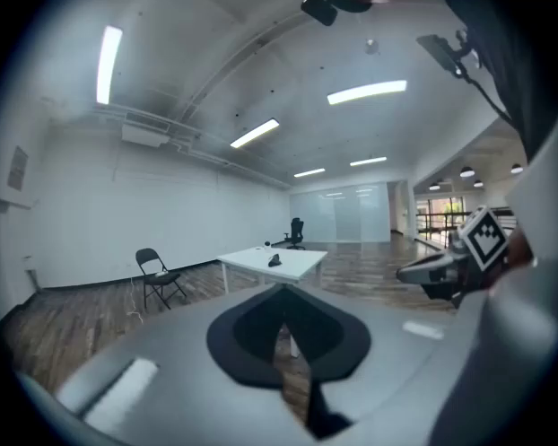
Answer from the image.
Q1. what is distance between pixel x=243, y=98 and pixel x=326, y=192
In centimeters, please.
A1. 419 centimeters

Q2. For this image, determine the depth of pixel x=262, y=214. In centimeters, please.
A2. 482 centimeters

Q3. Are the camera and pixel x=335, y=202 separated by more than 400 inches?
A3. no

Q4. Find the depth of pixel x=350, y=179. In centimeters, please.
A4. 456 centimeters

